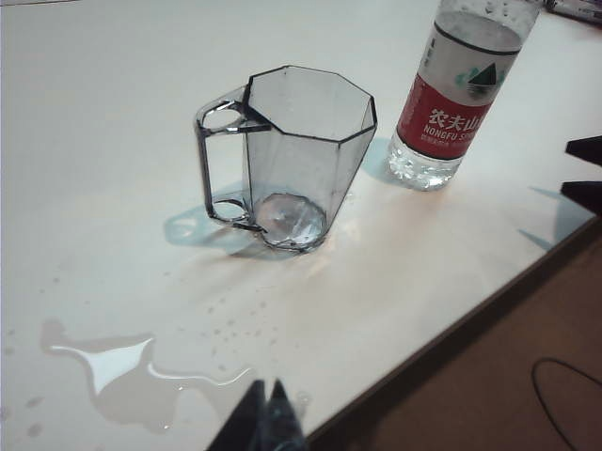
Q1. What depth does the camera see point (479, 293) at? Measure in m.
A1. 0.310

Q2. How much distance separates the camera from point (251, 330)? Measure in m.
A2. 0.259

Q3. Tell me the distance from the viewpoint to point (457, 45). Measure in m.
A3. 0.289

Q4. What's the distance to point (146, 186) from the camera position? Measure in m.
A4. 0.327

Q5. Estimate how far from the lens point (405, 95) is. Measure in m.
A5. 0.502

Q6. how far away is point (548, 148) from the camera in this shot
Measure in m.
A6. 0.471

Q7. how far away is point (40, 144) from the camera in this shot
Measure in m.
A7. 0.339

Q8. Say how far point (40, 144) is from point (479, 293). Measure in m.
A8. 0.355

